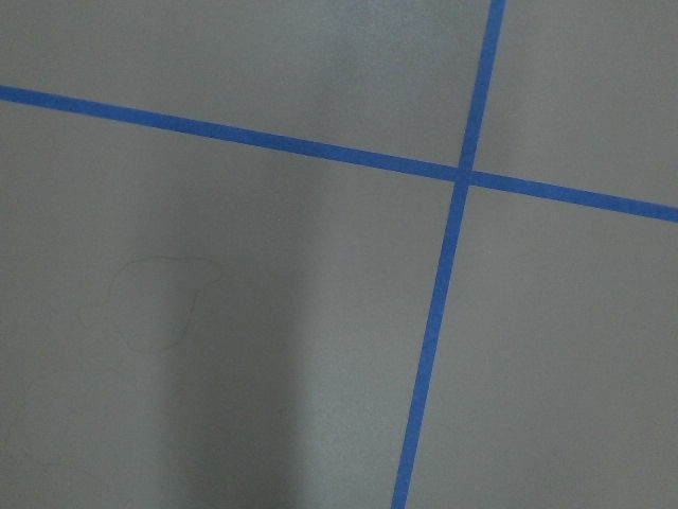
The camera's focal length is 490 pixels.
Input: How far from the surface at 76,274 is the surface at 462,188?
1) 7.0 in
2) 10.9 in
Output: 2) 10.9 in
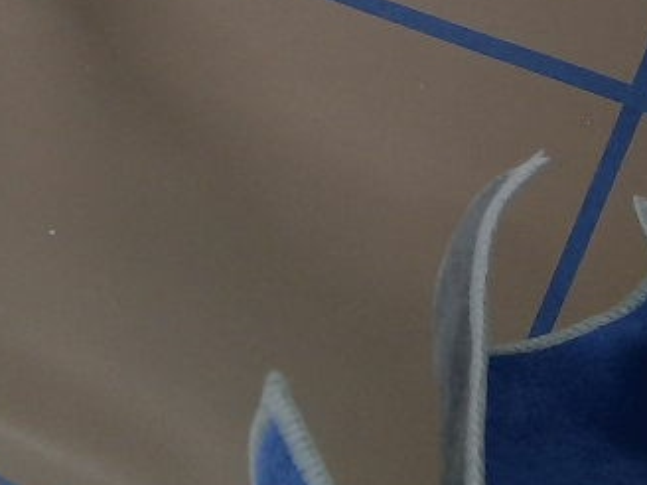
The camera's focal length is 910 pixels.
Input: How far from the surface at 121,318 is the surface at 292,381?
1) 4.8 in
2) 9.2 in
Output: 1) 4.8 in
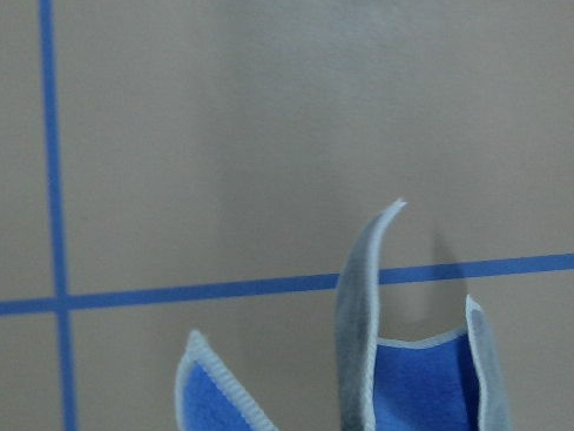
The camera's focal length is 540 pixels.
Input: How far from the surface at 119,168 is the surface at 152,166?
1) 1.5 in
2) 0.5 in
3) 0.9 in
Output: 3) 0.9 in
